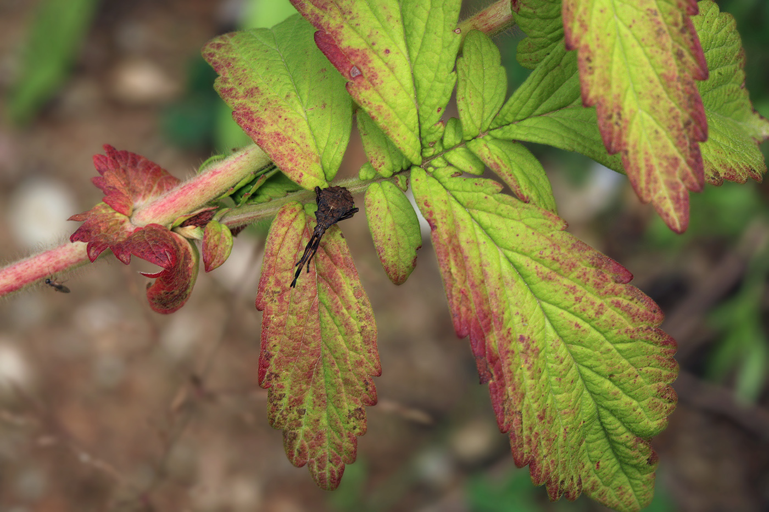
depth of the small green leaflet at x=555, y=339	4.0 inches.
the reddish-green leaf at x=316, y=346 ↔ the small green leaflet at x=555, y=339 distance	1.1 inches.
camera range to point x=575, y=31	3.4 inches.
the reddish-green leaf at x=316, y=346 distance to camera	4.0 inches.
depth at point x=545, y=431	4.0 inches.
measured depth of point x=713, y=35	4.2 inches.
point x=619, y=134 camera range	3.5 inches.
